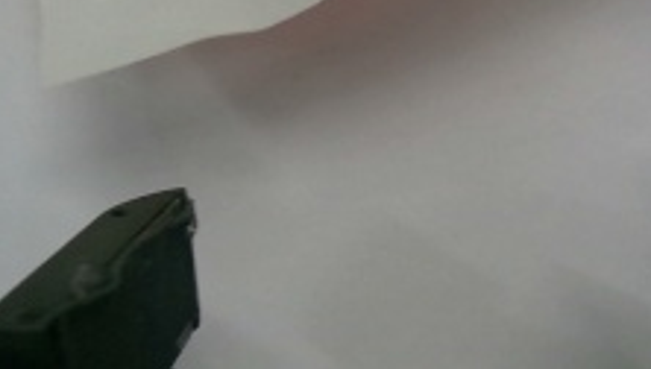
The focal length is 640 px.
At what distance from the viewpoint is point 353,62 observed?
0.494 feet

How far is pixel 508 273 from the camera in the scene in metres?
0.127

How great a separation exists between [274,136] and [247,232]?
0.91 inches

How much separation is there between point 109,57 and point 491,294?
8.3 centimetres

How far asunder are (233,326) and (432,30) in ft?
0.267

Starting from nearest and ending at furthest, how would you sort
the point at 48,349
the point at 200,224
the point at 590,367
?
the point at 48,349, the point at 590,367, the point at 200,224

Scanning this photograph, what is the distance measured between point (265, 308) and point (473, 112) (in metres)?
0.062

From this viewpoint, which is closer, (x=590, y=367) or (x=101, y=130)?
(x=590, y=367)

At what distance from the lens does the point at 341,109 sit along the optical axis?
0.146 m

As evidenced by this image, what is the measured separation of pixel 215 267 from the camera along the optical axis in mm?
137

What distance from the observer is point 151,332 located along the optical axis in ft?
0.269

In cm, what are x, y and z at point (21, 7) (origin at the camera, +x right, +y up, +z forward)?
(-7.6, 4.5, 17.1)

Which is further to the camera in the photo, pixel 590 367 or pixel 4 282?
pixel 4 282

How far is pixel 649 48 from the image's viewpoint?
14.1cm

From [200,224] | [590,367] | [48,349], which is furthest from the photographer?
[200,224]

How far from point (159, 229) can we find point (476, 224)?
7.1cm

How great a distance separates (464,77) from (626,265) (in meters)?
0.055

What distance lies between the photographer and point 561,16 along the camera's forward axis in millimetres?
147

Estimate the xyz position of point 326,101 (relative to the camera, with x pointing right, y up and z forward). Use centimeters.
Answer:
(0.1, 1.9, 14.8)

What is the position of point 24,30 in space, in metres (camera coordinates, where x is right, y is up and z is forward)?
(-0.074, 0.038, 0.167)

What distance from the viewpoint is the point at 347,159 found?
0.465 ft

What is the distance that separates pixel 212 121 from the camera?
0.150m

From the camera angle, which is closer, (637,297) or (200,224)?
(637,297)
